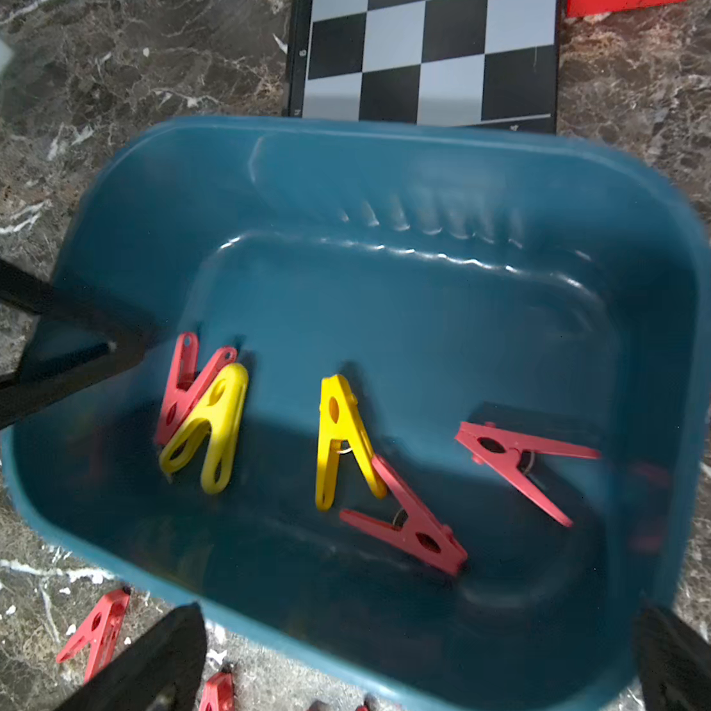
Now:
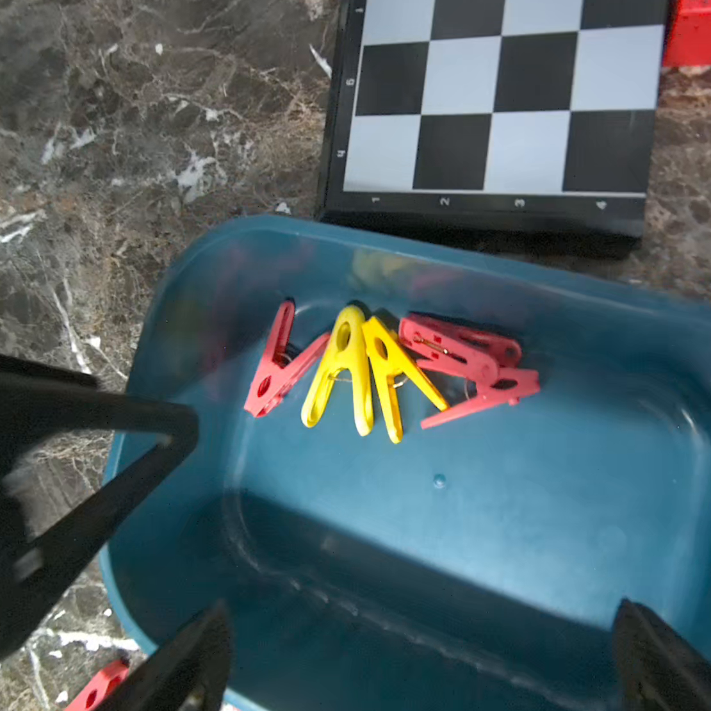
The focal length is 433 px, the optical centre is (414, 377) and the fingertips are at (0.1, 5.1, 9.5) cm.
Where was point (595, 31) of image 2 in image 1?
out of view
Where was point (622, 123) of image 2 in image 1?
[528, 59]
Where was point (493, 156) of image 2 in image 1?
[423, 99]
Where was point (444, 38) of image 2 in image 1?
[378, 8]
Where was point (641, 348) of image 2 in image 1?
[532, 221]
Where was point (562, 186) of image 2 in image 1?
[481, 116]
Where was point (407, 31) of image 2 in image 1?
[348, 6]
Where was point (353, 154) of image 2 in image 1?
[307, 110]
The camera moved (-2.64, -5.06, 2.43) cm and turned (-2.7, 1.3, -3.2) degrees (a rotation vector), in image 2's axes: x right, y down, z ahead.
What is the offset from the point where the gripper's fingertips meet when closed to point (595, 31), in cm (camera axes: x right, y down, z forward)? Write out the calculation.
Match in image 1: out of view, so can't triangulate
Estimated depth ≈ 17.7 cm
Right of the camera ≈ 7.4 cm
Down from the camera ≈ -13.2 cm
Offset = (right, down, depth) − fingertips = (7.4, -13.2, 17.7) − (0.1, 5.1, 9.5) = (7.3, -18.3, 8.2) cm
Between the fingers? no
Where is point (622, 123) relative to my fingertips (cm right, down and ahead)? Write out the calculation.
Match in image 1: (528, 59)
Lens distortion: small, but non-square pixels can throw off triangulation
Estimated depth ≈ 17.2 cm
Right of the camera ≈ 8.3 cm
Down from the camera ≈ -9.4 cm
Offset = (right, down, depth) − fingertips = (8.3, -9.4, 17.2) − (0.1, 5.1, 9.5) = (8.2, -14.5, 7.7) cm
Between the fingers? no
